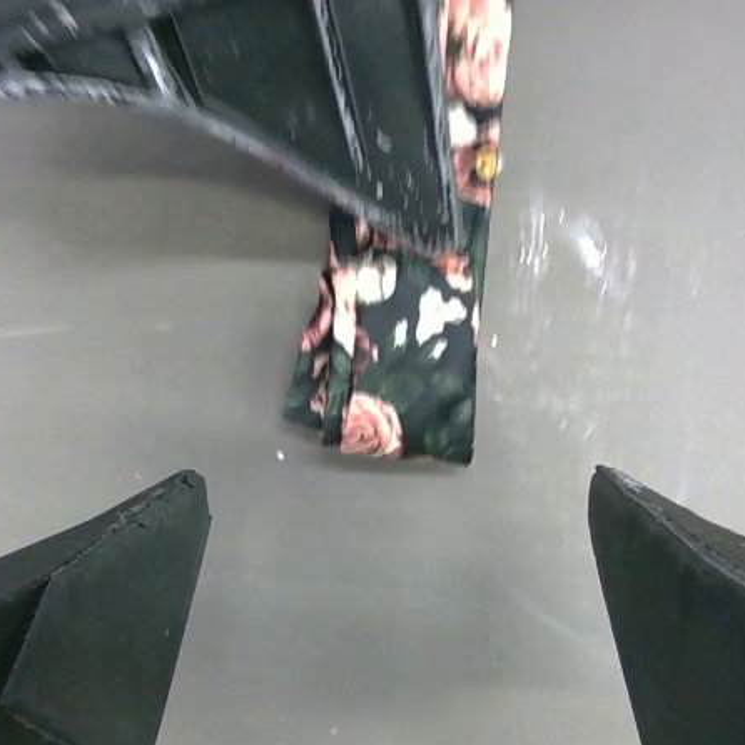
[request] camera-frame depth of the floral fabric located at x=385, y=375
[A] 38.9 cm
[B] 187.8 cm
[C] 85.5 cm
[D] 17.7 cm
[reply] D
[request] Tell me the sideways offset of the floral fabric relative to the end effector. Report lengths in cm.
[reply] 0.3 cm left
